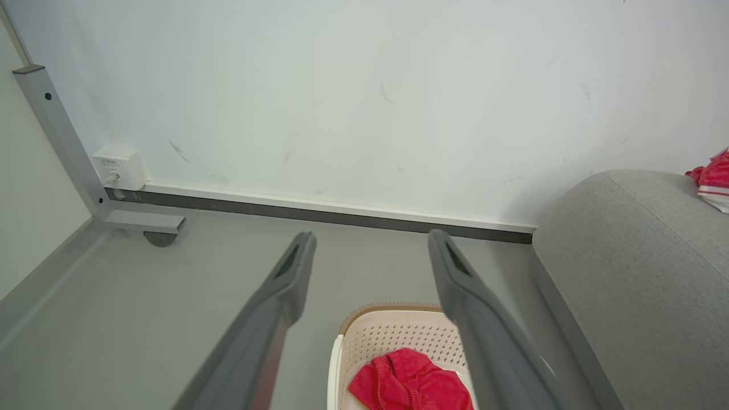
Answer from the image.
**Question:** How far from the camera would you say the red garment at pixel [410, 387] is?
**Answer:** around 0.463 meters

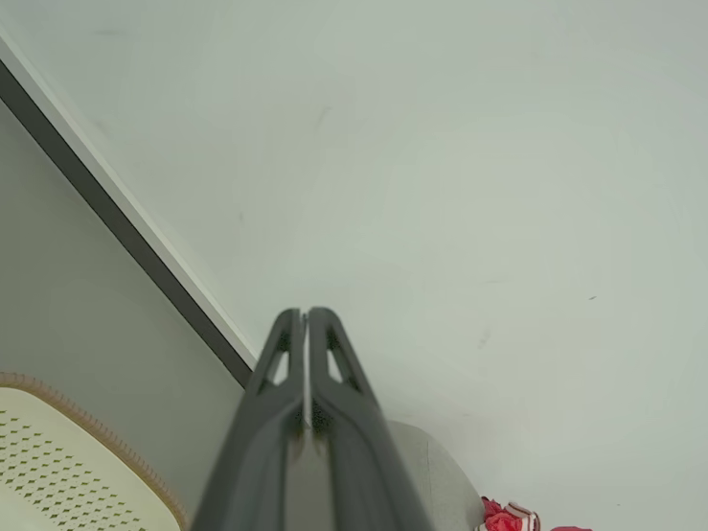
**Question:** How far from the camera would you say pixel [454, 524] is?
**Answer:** around 0.608 meters

